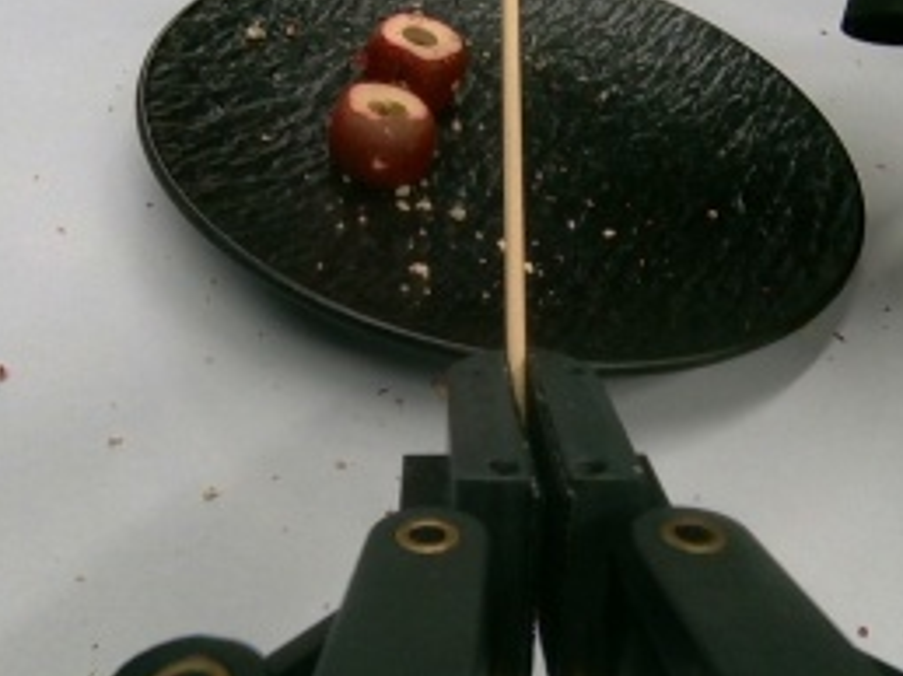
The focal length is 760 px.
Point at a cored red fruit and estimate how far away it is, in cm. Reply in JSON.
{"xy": [414, 57], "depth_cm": 22.1}
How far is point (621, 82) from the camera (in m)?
0.264
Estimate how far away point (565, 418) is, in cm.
8.7
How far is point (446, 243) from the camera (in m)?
0.195
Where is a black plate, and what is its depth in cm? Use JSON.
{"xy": [691, 197], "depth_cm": 22.5}
